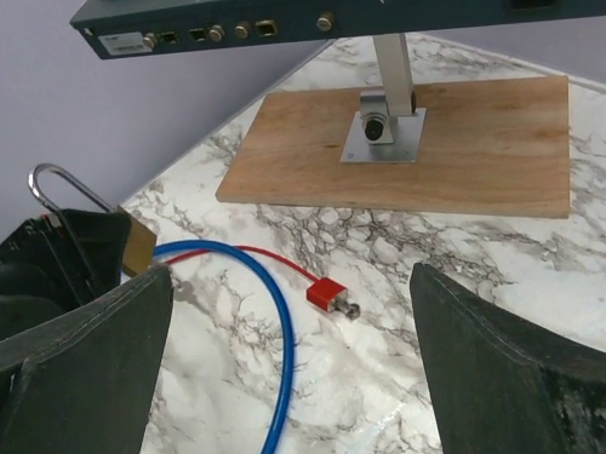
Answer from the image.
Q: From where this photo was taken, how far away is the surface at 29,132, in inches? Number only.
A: 25.9
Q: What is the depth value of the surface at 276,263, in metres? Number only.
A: 0.578
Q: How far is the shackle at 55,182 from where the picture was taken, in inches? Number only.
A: 28.1
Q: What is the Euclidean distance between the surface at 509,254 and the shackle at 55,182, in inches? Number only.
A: 25.0
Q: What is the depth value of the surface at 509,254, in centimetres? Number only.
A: 48.9
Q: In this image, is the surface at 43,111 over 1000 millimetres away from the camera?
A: No.
